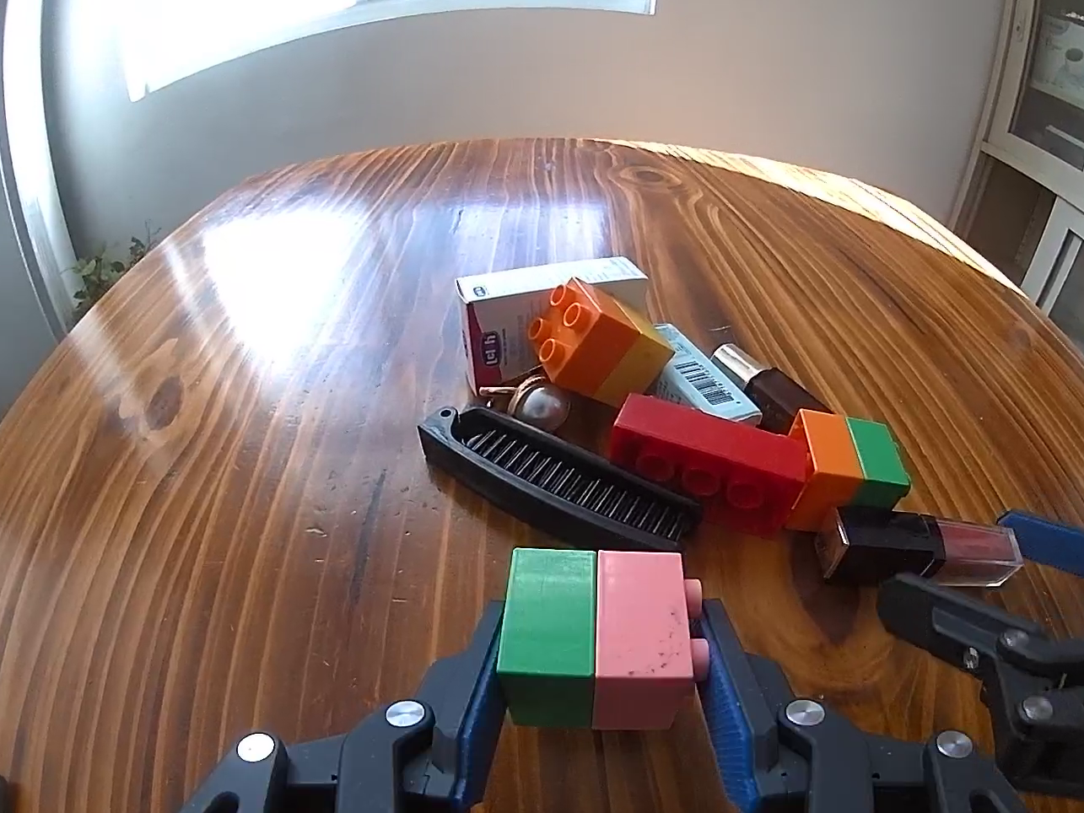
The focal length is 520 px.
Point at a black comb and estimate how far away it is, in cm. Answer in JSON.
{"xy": [557, 477], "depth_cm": 17.2}
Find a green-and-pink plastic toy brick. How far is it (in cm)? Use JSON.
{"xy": [595, 638], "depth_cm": 10.1}
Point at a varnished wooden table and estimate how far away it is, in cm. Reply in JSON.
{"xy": [228, 466], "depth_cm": 17.8}
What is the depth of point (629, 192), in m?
0.42
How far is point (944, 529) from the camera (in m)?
0.16
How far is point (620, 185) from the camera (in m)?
0.43
